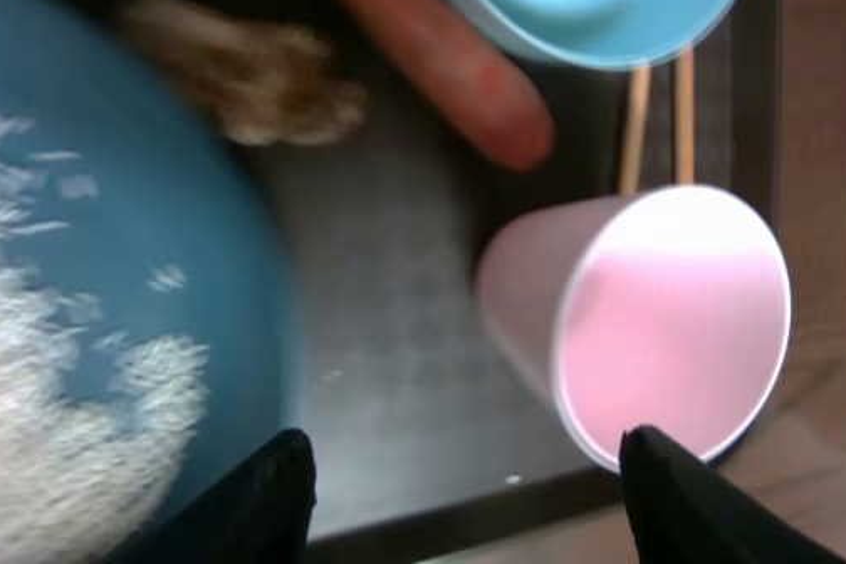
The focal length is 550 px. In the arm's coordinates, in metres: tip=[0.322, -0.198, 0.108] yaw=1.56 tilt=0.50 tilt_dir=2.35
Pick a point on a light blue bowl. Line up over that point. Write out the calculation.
Light blue bowl: pixel (605, 15)
Where the gripper would land: (359, 323)
Gap right in the picture ≈ 0.086 m
Gap up in the picture ≈ 0.111 m
Picture right, in the arm's axes = (cos(yaw), sin(yaw)) = (cos(1.56), sin(1.56)) = (0.011, 1.000)
Picture up, in the arm's axes = (-sin(yaw), cos(yaw)) = (-1.000, 0.011)
Move = gap right × picture right + gap up × picture up = 0.086 × (0.011, 1.000) + 0.111 × (-1.000, 0.011) = (-0.110, 0.087) m
Goal = tip + move = (0.322, -0.198) + (-0.110, 0.087) = (0.212, -0.111) m
Length of the move = √((-0.110)² + 0.087²) = 0.140 m
Lined up before moving (within 0.02 m)? 0.140 ≥ 0.02, so no
